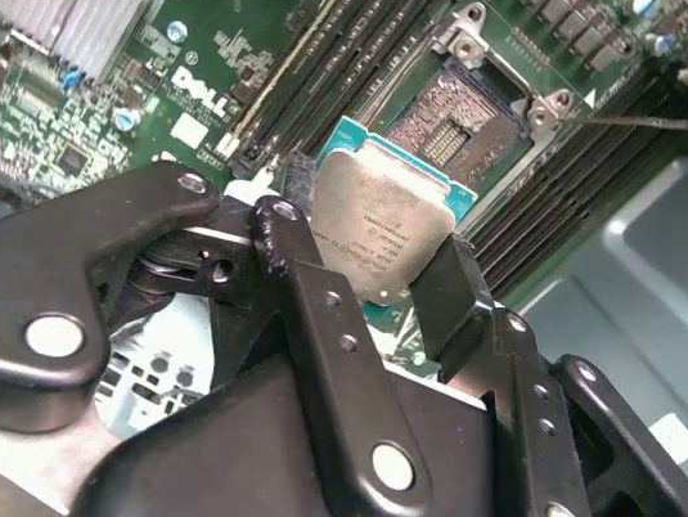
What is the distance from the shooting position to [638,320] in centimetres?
21.1

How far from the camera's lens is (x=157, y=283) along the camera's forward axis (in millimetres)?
99

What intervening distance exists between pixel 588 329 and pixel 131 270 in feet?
0.669

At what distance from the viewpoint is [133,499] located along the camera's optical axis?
51mm

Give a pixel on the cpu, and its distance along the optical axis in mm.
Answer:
(381, 232), 147 mm

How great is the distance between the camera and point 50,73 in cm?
21.8

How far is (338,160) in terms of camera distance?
0.446 ft

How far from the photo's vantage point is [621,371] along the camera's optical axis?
0.205 m

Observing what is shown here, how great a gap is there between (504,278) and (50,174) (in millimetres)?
233

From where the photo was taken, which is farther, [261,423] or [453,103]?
[453,103]

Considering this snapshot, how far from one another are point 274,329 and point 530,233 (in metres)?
0.200

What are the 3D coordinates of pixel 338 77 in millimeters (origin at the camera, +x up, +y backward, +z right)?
(78, -218, -2)

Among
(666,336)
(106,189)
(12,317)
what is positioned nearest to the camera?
(12,317)

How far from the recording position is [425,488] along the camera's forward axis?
62 millimetres

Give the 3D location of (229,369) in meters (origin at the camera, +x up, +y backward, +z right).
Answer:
(-0.022, -0.099, -0.022)

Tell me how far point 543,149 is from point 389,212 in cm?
13.1

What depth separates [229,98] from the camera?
226mm

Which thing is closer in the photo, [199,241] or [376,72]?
[199,241]
